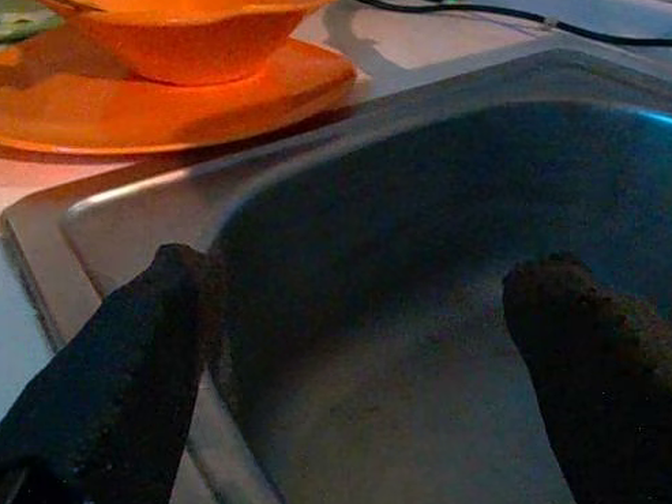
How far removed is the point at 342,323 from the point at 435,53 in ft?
0.741

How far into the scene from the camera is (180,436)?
0.273 ft

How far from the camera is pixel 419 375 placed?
39.7 cm

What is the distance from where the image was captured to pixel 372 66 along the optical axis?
402mm

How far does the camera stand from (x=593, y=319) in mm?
79

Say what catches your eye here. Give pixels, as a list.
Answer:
- orange bowl (183,8)

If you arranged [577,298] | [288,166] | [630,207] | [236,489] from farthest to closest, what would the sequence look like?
[630,207] > [288,166] > [236,489] > [577,298]

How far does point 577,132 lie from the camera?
1.245 feet

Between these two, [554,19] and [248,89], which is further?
[554,19]

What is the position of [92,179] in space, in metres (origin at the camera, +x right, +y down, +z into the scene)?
(-0.117, -0.035, 0.257)

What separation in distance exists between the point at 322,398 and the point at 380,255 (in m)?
0.103

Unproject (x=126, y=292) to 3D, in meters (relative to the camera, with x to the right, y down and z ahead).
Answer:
(-0.031, 0.006, 0.080)

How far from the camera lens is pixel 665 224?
14.88 inches

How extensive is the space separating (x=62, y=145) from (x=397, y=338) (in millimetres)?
252

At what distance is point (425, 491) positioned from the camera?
1.123 ft

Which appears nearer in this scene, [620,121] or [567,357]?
[567,357]

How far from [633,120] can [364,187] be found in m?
0.196

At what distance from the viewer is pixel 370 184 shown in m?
0.327
